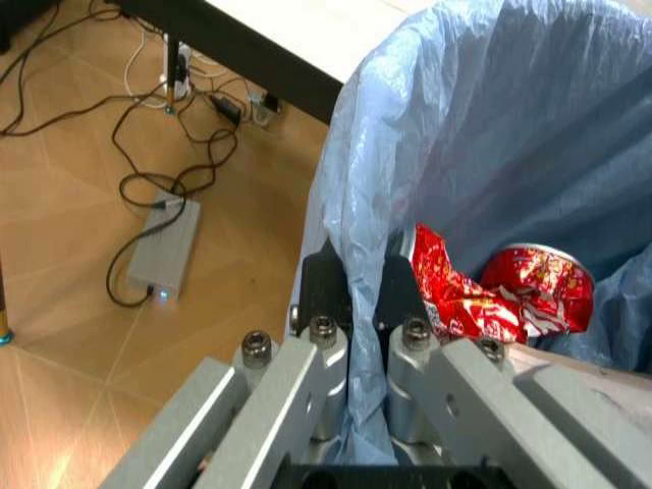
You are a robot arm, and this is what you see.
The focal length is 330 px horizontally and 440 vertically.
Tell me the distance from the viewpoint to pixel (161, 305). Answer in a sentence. Pixel (161, 305) sits about 916mm away.
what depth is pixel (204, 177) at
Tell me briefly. Depth: 1167mm.
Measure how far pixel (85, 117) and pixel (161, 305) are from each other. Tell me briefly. Best guess: 594mm.
